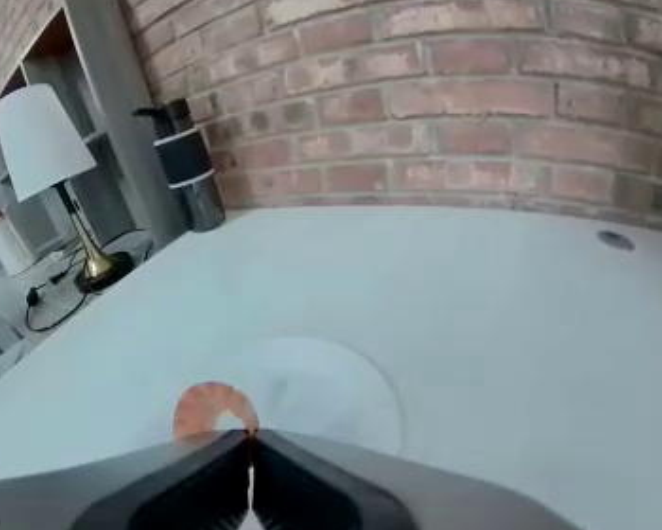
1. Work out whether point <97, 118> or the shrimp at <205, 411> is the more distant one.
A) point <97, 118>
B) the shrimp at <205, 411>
A
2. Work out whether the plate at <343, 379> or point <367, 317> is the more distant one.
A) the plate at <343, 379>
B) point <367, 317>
B
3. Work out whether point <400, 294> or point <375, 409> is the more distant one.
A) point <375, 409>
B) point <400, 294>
B
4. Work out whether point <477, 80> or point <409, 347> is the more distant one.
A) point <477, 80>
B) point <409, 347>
A
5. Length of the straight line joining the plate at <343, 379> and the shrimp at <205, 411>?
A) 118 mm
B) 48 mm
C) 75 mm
A
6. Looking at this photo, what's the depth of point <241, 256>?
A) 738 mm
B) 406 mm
B
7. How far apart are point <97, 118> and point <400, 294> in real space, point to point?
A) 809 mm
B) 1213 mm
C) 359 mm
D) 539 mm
A
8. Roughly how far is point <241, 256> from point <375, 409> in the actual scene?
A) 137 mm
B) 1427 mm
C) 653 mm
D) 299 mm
D
